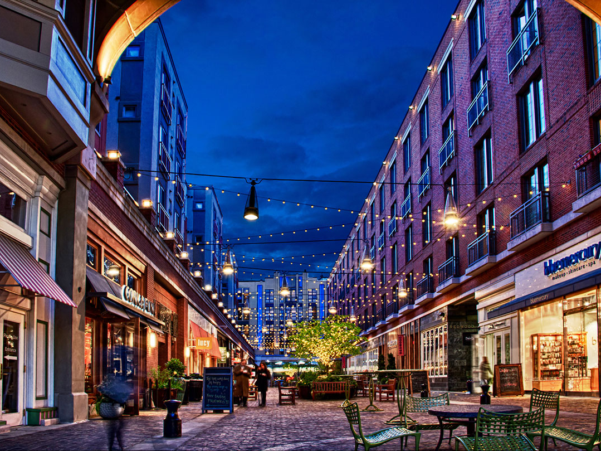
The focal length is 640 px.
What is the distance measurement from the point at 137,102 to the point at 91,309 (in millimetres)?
21980

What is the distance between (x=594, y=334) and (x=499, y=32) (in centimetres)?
1248

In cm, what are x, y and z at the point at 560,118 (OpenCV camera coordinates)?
(751, -309, 1846)

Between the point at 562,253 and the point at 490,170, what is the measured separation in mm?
7549

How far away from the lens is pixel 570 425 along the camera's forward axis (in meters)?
12.0

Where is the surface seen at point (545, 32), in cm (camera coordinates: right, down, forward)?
(752, -592, 1959)

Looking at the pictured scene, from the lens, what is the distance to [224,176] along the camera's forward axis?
19.4 metres

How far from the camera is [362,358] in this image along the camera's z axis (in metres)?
68.3

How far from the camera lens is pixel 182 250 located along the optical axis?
48.0 m

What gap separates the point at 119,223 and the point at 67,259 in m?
4.46

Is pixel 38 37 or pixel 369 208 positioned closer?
pixel 38 37

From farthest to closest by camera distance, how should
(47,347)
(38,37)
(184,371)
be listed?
(184,371) > (47,347) > (38,37)

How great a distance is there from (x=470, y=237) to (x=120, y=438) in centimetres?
2254

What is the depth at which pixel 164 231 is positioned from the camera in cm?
3443

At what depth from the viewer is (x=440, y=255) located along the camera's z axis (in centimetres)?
3226

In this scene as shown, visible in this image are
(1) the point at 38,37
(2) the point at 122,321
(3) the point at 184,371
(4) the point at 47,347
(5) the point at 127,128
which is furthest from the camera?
(5) the point at 127,128

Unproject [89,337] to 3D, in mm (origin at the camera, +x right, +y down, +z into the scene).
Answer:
(-5140, 2733, 15564)

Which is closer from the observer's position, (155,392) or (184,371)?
(155,392)

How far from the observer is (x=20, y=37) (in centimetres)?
1020

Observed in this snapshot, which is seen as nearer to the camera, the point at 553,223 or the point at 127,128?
the point at 553,223

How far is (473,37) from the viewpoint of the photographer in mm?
28213

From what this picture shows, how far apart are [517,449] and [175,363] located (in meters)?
17.7

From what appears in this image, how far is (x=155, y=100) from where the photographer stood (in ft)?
113
